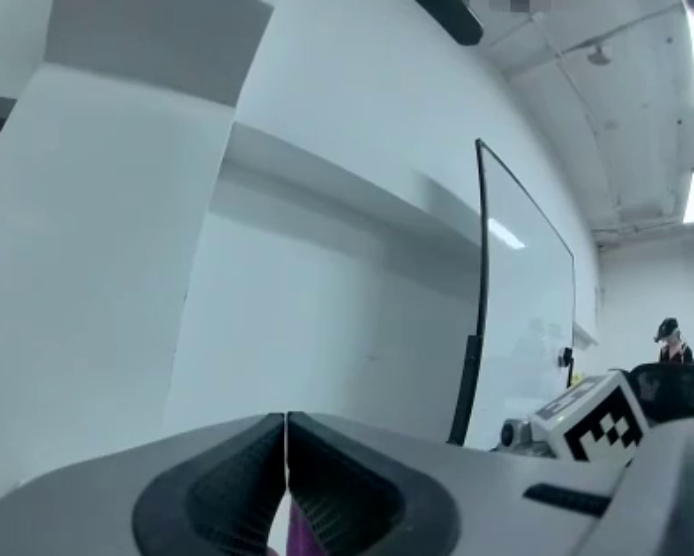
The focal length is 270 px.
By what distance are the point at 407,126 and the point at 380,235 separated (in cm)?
34.8

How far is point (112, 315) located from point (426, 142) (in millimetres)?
937

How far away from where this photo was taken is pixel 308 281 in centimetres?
68.6

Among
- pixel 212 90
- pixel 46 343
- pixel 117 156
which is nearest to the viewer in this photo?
pixel 46 343

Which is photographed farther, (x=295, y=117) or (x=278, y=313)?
(x=278, y=313)

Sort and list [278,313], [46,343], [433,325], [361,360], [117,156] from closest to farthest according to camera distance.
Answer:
[46,343] < [117,156] < [278,313] < [361,360] < [433,325]

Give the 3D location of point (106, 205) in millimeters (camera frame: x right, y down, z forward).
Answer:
(-348, -114, 287)

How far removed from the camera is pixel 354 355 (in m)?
0.761

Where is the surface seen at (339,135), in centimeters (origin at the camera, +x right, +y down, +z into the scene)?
(-0.6, -34.2, 60.1)

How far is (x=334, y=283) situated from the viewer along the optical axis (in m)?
0.735

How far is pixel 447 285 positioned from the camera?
1.046m

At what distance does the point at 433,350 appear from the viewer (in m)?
0.977

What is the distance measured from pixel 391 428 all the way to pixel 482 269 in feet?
1.908

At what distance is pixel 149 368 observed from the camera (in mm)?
309

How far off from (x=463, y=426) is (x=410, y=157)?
71.2cm

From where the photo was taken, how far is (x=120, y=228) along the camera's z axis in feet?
0.983

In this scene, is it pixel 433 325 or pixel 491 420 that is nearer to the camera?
pixel 491 420

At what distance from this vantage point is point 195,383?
19.71 inches

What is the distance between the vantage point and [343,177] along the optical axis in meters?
0.630

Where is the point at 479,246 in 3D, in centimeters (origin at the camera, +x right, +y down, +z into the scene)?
(47.5, -11.3, 94.4)

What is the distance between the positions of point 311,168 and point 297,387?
1.799 ft

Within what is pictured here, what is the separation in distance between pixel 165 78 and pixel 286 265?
1.584ft

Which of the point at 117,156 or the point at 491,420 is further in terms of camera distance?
the point at 491,420
